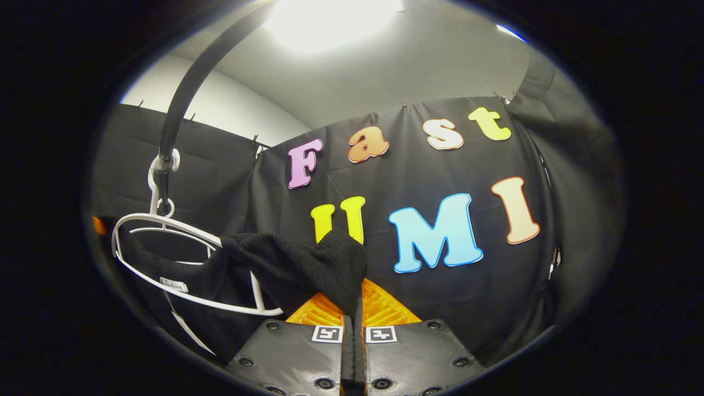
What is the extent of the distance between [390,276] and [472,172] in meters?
0.574

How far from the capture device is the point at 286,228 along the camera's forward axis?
0.965m

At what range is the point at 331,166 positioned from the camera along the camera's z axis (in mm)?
961

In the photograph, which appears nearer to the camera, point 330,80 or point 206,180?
point 206,180

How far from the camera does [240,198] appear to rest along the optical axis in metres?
1.084

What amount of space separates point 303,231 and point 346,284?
84.5 centimetres

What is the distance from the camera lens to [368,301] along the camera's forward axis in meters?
0.096

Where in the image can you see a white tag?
(173, 285)

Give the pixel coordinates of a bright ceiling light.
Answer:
(330,19)

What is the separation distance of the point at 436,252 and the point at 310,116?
3.078 meters

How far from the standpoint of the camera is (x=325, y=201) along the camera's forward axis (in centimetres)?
89.5

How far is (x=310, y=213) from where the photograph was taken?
0.918 m

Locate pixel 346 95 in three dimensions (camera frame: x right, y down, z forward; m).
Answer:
(-0.125, -1.836, 2.200)

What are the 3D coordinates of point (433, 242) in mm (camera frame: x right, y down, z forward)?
(289, 169, 585)

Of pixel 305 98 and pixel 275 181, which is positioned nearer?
pixel 275 181

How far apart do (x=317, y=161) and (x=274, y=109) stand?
2.408m

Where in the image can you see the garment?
(324, 267)

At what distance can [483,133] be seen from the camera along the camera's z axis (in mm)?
596

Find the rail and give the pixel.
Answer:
(187, 93)

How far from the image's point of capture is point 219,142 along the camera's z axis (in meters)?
1.099

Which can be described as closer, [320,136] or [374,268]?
[374,268]
